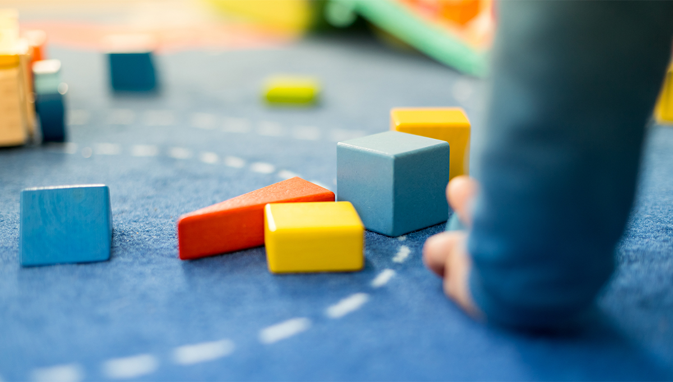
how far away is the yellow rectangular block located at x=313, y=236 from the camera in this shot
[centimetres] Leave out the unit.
36.3
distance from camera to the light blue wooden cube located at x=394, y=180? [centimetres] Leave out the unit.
38.8
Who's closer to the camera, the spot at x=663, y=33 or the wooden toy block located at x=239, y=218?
spot at x=663, y=33
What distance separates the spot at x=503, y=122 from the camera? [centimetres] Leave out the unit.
30.2
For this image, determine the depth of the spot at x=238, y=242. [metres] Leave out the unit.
0.387
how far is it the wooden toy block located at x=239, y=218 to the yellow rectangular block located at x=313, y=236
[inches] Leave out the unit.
1.5
